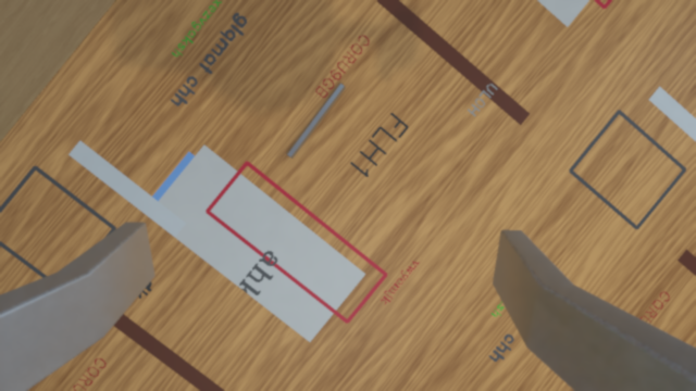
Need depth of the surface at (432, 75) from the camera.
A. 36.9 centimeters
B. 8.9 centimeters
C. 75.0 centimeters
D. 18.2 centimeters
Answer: A
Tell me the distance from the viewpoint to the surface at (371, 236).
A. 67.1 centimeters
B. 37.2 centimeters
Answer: B
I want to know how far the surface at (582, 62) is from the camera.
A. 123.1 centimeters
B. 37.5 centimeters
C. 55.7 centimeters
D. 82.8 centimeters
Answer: B
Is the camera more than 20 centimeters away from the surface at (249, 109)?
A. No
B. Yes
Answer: B
